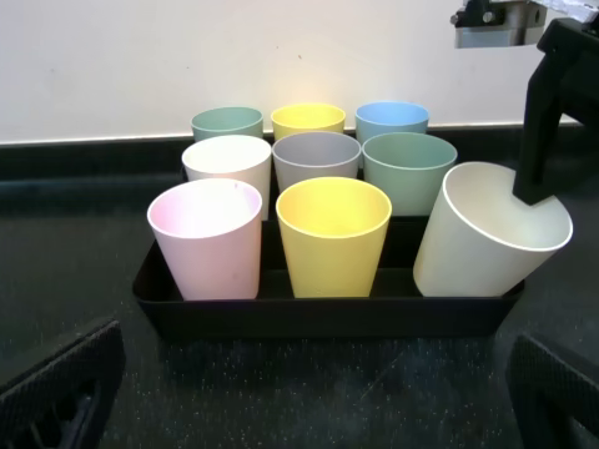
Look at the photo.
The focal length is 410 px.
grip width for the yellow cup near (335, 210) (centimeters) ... 6
